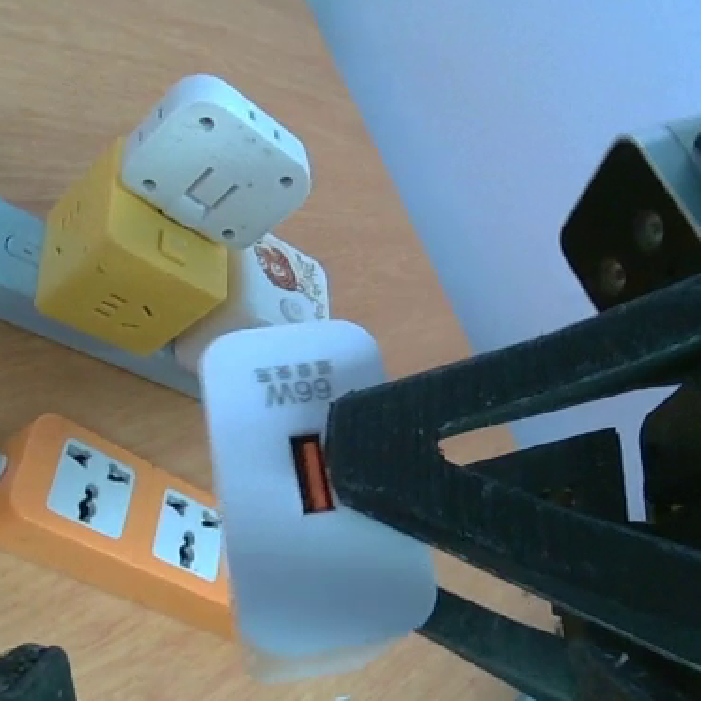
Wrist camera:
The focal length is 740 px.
### Suppose the right side of the image were blacked out. Would the white charger plug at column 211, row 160 be hidden?
no

### To push the yellow cube adapter toward the gripper, which side of it should your hand go on, right or left, as seen from the camera?
left

